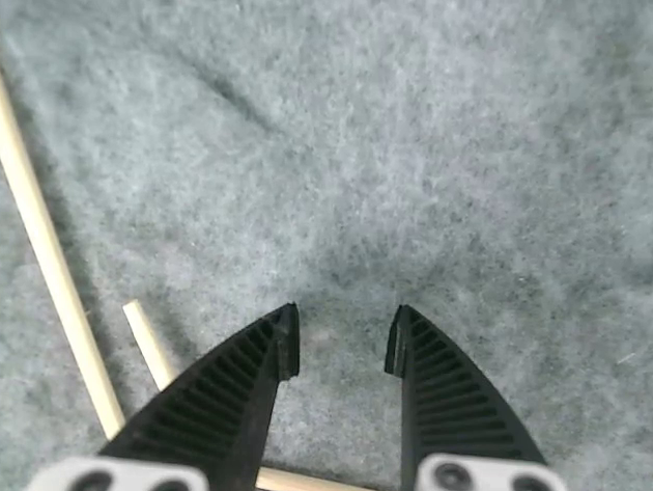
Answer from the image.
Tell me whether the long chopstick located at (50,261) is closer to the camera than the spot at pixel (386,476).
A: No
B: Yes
B
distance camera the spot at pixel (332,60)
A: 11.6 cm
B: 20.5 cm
A
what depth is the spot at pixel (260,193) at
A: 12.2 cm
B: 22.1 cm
A
